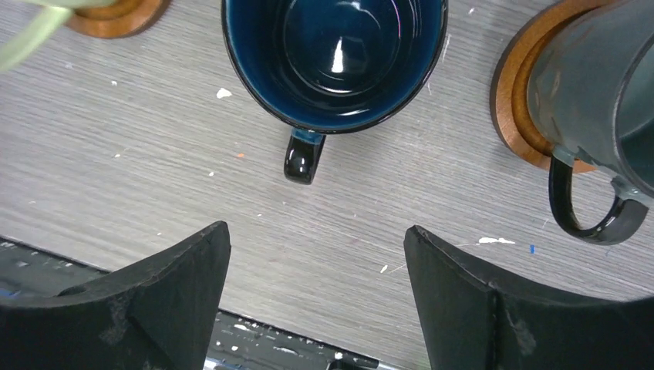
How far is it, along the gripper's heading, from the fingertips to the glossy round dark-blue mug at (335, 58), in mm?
118

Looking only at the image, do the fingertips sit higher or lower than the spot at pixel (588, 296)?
higher

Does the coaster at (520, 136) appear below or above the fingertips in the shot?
above

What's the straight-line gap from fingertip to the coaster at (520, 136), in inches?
6.2

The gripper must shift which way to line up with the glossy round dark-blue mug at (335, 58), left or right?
right

